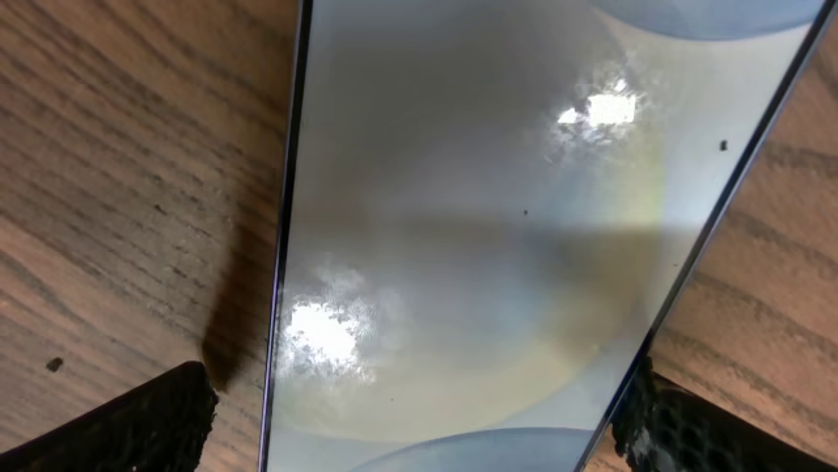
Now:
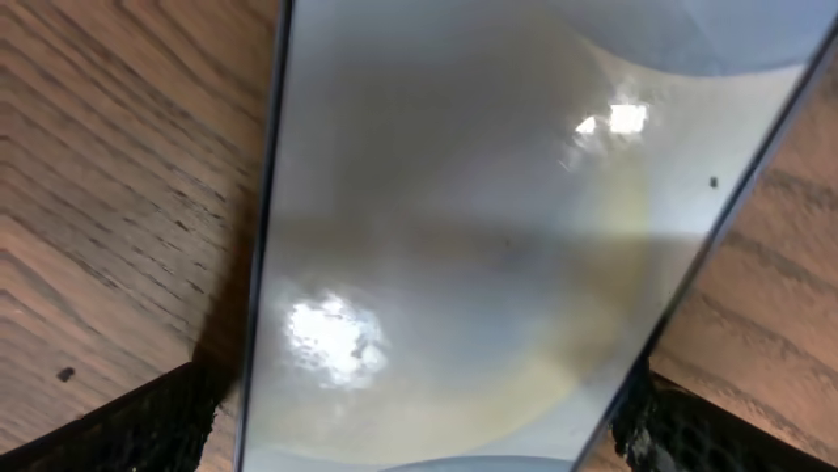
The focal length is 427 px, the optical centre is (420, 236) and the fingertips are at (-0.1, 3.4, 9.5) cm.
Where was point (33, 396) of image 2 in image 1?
[23, 388]
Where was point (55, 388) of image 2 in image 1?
[45, 379]
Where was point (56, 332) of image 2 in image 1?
[43, 322]
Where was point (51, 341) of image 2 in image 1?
[38, 331]
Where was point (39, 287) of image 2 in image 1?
[24, 278]
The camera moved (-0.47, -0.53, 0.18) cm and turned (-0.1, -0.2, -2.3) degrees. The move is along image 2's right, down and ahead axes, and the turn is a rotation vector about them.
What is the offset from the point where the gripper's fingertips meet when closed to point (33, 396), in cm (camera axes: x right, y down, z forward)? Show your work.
In image 1: (23, 388)
Lens distortion: small
With the camera's turn undone = (23, 388) rotated by (0.1, 0.2, 2.3) degrees = (20, 371)
Shift in y = 371 - 396 = -25 px
Pixels from centre = 371 - 236 = 135 px
Depth = (focal length * move down - pixels from centre * move ahead) / shift = (427 * (-0.53) - 135 * 0.18) / (-25) = (-226.31 - 24.3) / (-25) = -250.61 / (-25) = 10.0 cm
Right of the camera = (x - centre x) * depth / focal length = (33 - 420) * 10.0 / 427 = -9.1 cm
Down from the camera = (y - centre y) * depth / focal length = (396 - 236) * 10.0 / 427 = 3.7 cm
Offset = (right, down, depth) - fingertips = (-9.1, 3.7, 10.0) - (-0.1, 3.4, 9.5) = (-9.0, 0.3, 0.5) cm
Would closing now pinch that exact spot? no
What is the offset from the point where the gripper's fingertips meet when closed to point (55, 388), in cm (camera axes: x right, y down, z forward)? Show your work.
In image 1: (45, 379)
Lens distortion: small
With the camera's turn undone = (45, 379) rotated by (0.1, 0.2, 2.3) degrees = (42, 363)
Shift in y = 363 - 388 = -25 px
Pixels from centre = 363 - 236 = 127 px
Depth = (focal length * move down - pixels from centre * move ahead) / shift = (427 * (-0.53) - 127 * 0.18) / (-25) = (-226.31 - 22.86) / (-25) = -249.17 / (-25) = 10.0 cm
Right of the camera = (x - centre x) * depth / focal length = (55 - 420) * 10.0 / 427 = -8.5 cm
Down from the camera = (y - centre y) * depth / focal length = (388 - 236) * 10.0 / 427 = 3.6 cm
Offset = (right, down, depth) - fingertips = (-8.5, 3.6, 10.0) - (-0.1, 3.4, 9.5) = (-8.4, 0.2, 0.5) cm
Would closing now pinch that exact spot? no
